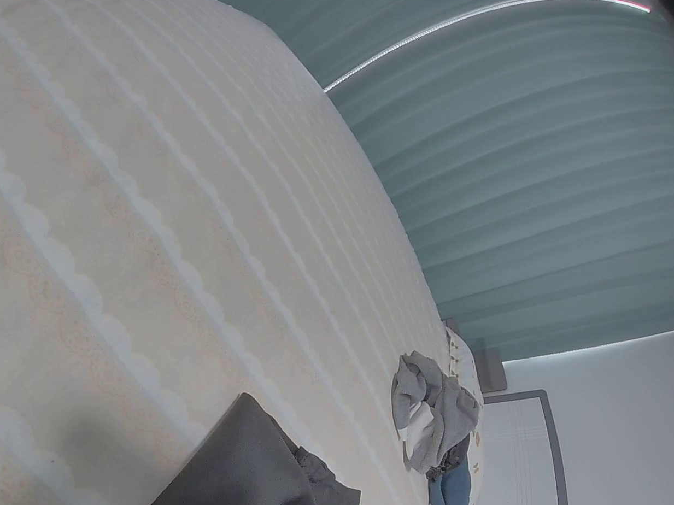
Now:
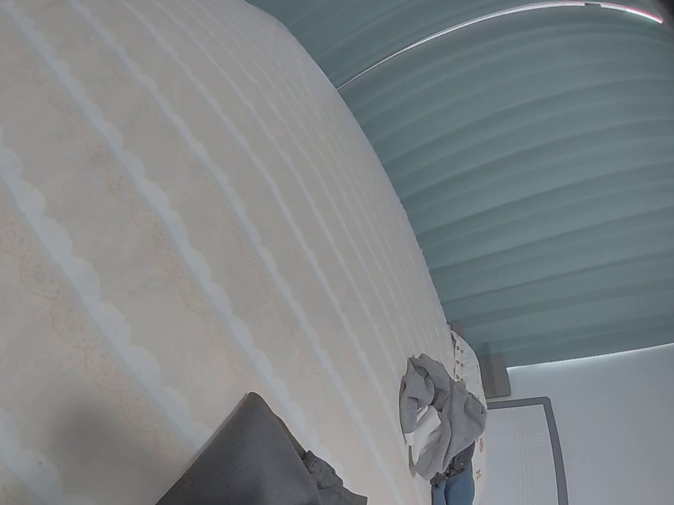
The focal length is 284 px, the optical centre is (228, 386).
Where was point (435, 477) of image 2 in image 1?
[430, 472]
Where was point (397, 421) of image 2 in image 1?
[390, 417]
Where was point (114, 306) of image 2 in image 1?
[115, 318]
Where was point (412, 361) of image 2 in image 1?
[404, 359]
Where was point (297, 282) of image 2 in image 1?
[286, 288]
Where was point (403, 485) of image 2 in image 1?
[398, 480]
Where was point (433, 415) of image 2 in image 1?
[426, 410]
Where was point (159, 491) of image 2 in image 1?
[160, 485]
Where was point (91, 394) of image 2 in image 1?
[97, 398]
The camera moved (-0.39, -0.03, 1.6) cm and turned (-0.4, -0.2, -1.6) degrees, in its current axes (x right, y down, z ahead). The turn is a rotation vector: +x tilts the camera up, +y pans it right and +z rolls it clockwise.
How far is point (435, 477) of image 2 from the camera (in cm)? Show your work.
Same point in image 1: (430, 472)
Lens distortion: too large to triangulate
Depth by eye ≈ 54.6 cm
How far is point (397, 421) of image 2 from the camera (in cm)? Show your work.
Same point in image 1: (390, 417)
Lens distortion: too large to triangulate
Depth by eye ≈ 41.4 cm
